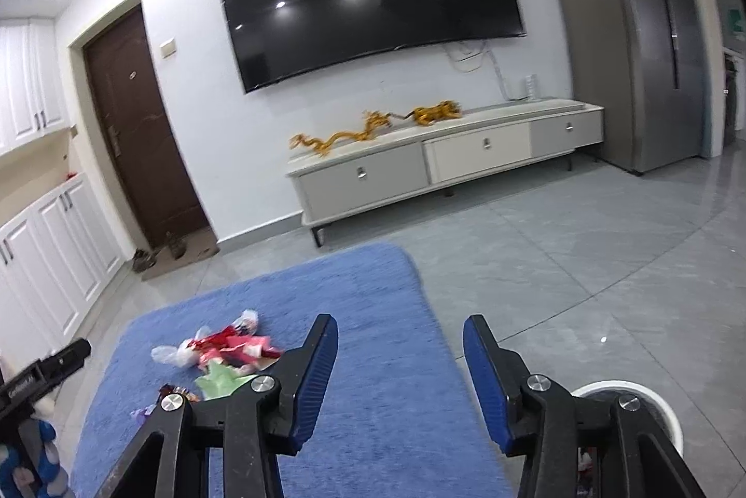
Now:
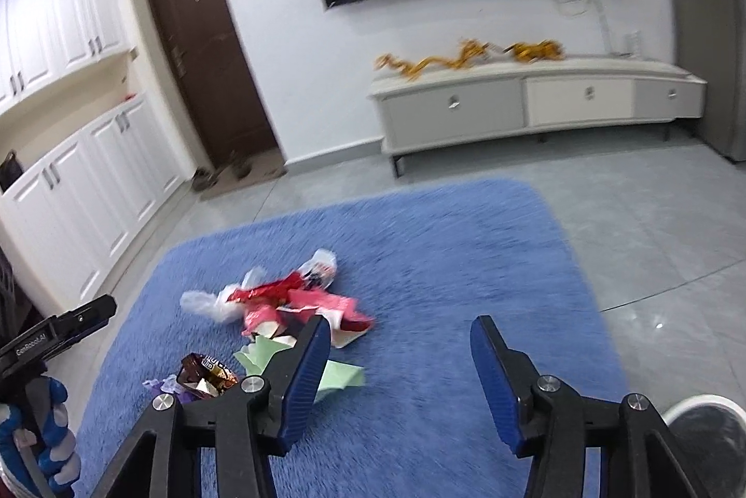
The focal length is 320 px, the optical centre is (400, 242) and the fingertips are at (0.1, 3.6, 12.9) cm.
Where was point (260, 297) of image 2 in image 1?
[208, 343]
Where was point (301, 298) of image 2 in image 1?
[235, 343]
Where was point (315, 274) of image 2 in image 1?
[244, 326]
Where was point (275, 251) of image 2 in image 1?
[215, 316]
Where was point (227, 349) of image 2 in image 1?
[190, 384]
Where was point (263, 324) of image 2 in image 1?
[212, 360]
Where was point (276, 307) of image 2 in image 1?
[220, 349]
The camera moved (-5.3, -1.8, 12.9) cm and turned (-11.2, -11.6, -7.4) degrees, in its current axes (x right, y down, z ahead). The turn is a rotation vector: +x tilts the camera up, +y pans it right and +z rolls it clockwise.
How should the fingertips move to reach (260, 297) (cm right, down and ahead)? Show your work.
In image 1: (208, 343)
Lens distortion: too large to triangulate
Depth: about 25.2 cm
Right of the camera: about -12.0 cm
Down from the camera: about 4.8 cm
Offset = (right, down, depth) - fingertips = (-12.0, 4.8, 25.2) - (0.1, 3.6, 12.9) = (-12.1, 1.2, 12.3) cm
Between the fingers? no
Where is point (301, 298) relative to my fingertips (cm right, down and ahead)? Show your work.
In image 1: (235, 343)
Lens distortion: too large to triangulate
Depth: about 24.5 cm
Right of the camera: about -7.9 cm
Down from the camera: about 4.5 cm
Offset = (right, down, depth) - fingertips = (-7.9, 4.5, 24.5) - (0.1, 3.6, 12.9) = (-8.0, 0.9, 11.6) cm
Between the fingers? no
